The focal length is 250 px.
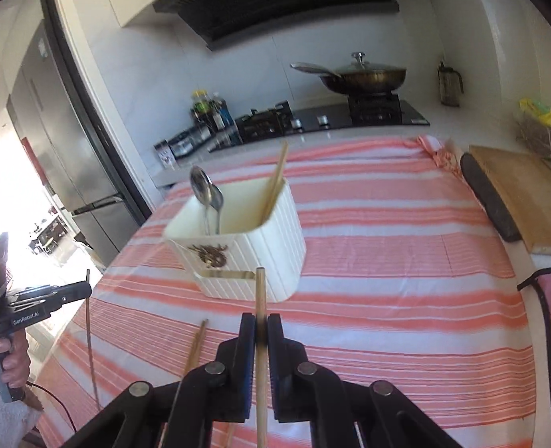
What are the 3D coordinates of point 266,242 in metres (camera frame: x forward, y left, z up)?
(0.265, 0.010, -0.020)

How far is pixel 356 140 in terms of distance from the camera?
1.920ft

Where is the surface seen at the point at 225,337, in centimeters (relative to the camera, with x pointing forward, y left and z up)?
(29.7, 6.6, -15.0)

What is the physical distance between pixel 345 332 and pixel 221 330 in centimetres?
16.5

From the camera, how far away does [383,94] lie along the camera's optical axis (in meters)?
0.691

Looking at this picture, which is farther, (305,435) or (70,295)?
(70,295)

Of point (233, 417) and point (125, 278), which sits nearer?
point (233, 417)

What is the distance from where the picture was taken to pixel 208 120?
1134 mm

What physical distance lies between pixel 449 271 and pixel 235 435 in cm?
33.5

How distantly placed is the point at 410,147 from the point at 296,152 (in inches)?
11.93

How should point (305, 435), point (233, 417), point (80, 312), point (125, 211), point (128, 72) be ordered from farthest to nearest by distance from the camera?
point (125, 211), point (128, 72), point (80, 312), point (305, 435), point (233, 417)

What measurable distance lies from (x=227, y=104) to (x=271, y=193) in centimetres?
108.9

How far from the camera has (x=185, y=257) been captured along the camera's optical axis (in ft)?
1.017

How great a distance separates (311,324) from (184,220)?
0.777ft

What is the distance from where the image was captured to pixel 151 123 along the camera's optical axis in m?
0.893

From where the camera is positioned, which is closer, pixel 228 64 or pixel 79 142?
pixel 79 142

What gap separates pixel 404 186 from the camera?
45.7 cm

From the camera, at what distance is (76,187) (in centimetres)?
103.7

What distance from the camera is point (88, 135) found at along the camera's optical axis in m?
0.756

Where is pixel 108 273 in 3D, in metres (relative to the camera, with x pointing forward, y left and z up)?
(0.526, 0.438, -0.119)

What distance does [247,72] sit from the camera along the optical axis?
1.071m

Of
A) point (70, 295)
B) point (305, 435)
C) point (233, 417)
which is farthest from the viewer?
point (70, 295)

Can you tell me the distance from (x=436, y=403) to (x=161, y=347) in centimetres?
36.9
